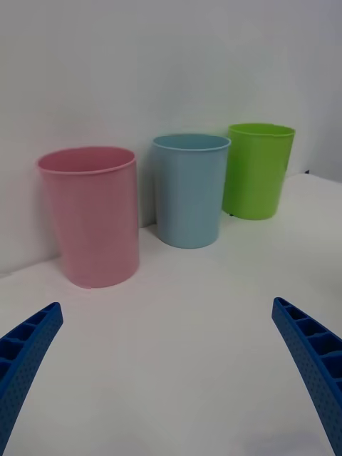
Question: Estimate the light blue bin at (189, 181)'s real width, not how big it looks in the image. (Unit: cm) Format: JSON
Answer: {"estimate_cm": 14.7}

